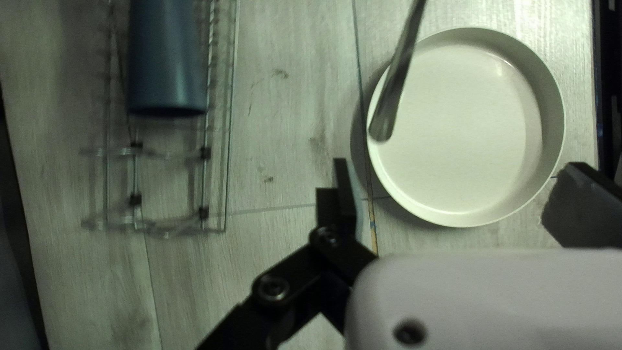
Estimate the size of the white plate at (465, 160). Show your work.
True size ~ 26.1 cm
Edges: (425, 219), (520, 42)
Apparent size = sqrt((520 - 425)**2 + (219 - 42)**2) = 201 px
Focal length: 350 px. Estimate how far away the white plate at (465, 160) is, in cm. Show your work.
Distance from the camera = focal length * true size / apparent size = 350 * 26.1 / 201 = 45.4 cm
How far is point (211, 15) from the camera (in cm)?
44.7
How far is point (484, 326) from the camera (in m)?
0.065
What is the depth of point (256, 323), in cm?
8.9
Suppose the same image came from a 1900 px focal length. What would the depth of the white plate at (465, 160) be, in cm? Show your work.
Distance from the camera = focal length * true size / apparent size = 1900 * 26.1 / 201 = 246.7 cm
